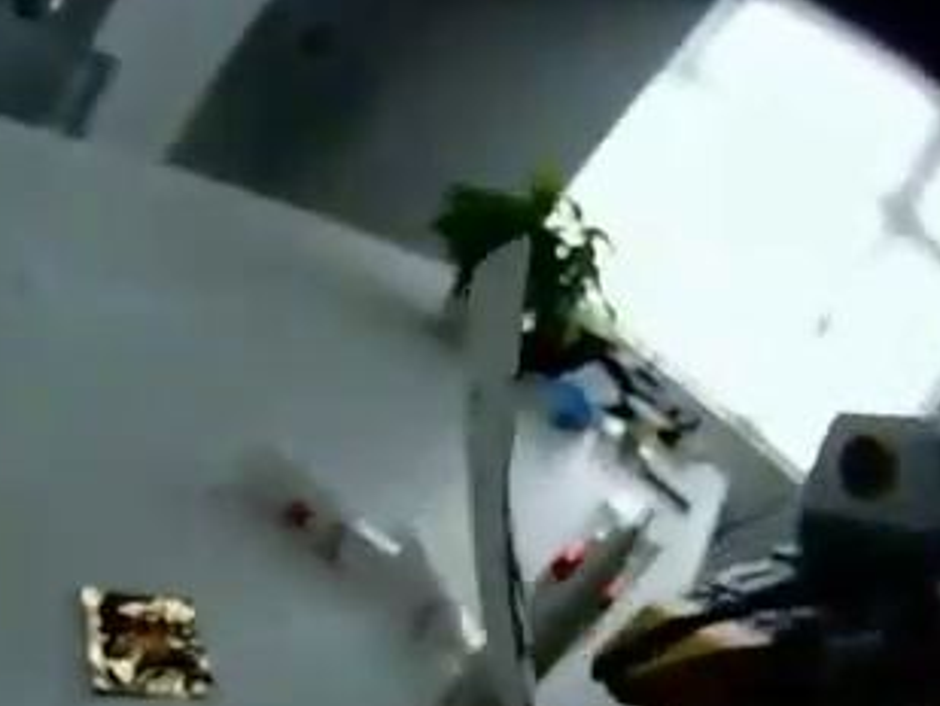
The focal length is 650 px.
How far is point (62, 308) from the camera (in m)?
0.432
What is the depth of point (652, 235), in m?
2.453
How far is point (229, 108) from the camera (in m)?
2.835
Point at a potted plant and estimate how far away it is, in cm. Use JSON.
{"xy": [482, 220], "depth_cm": 114.5}
